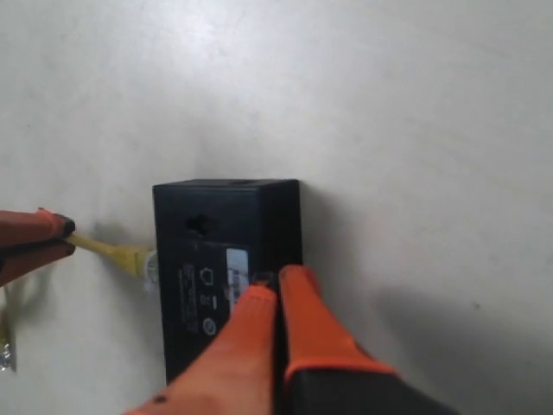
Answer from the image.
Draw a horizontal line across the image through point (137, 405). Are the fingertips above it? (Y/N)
Y.
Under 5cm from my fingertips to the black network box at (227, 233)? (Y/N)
Y.
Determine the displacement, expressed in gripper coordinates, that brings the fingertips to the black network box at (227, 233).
Left: 1.5cm, up: 2.1cm, forward: 0.8cm.
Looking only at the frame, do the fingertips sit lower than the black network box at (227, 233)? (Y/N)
Y.
